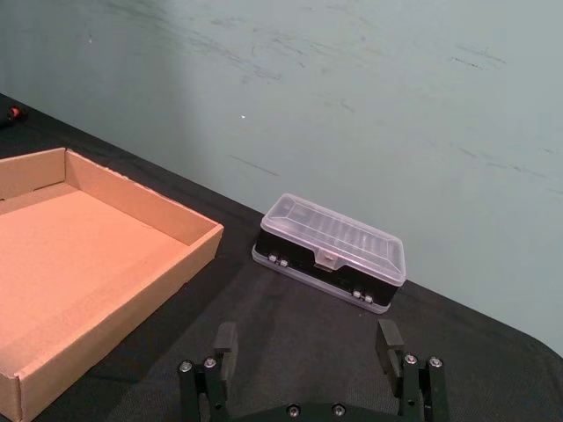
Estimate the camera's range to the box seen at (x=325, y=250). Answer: Roughly 35 centimetres from the viewpoint.
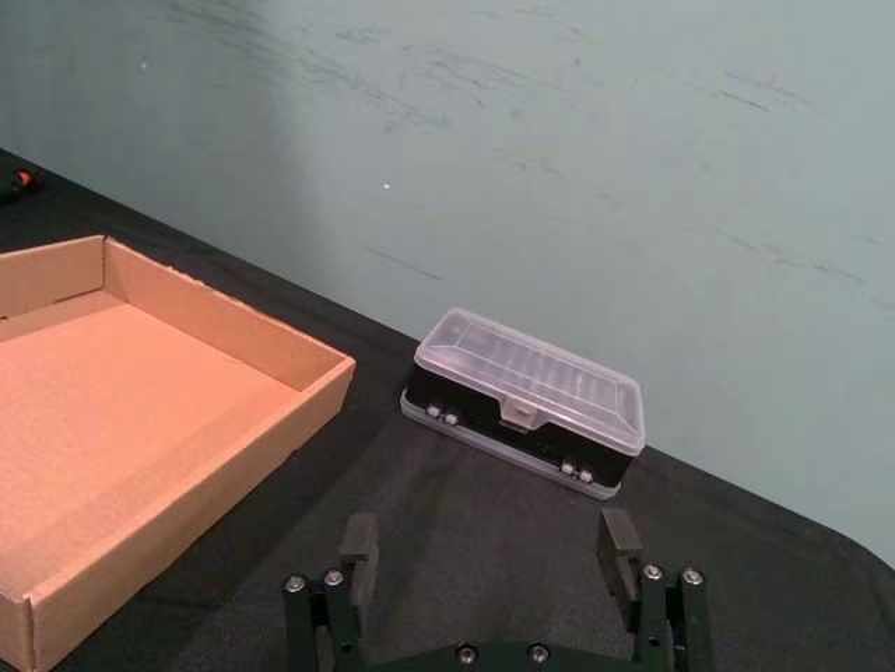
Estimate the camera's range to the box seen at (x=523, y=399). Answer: Roughly 35 centimetres from the viewpoint.
